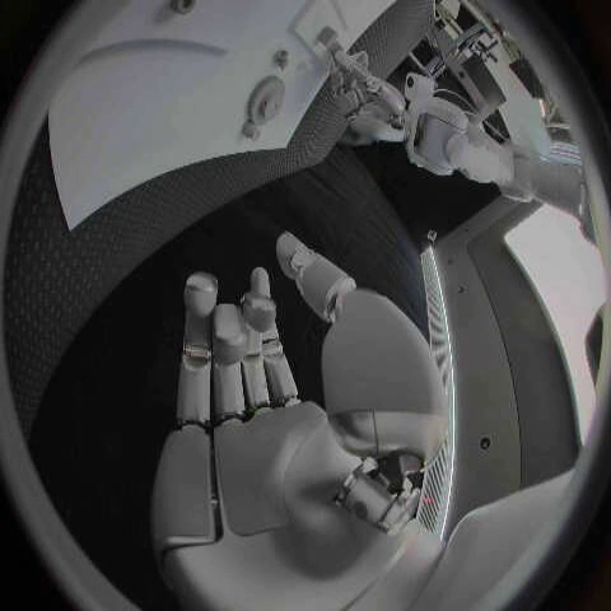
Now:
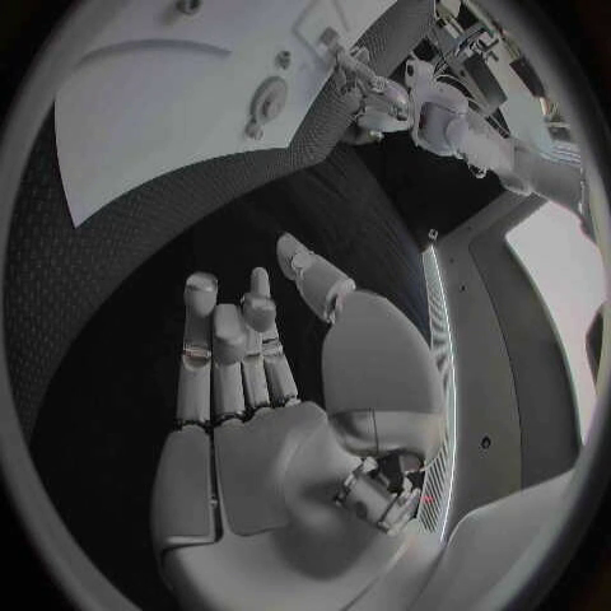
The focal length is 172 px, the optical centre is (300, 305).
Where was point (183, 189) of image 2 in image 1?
[181, 189]
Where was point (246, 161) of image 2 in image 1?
[244, 161]
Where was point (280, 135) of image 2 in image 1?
[278, 135]
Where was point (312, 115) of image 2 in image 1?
[310, 115]
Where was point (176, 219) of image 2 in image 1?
[174, 220]
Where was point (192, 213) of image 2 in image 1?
[190, 213]
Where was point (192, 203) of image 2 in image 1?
[190, 203]
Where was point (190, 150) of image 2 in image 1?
[187, 151]
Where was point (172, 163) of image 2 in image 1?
[169, 164]
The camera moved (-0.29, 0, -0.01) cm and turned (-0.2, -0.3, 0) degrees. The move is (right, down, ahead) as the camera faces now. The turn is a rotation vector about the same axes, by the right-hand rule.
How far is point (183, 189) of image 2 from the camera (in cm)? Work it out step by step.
In image 1: (181, 189)
Lens distortion: too large to triangulate
Estimated depth ≈ 17.7 cm
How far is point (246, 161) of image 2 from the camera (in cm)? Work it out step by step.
In image 1: (244, 161)
Lens distortion: too large to triangulate
Estimated depth ≈ 25.6 cm
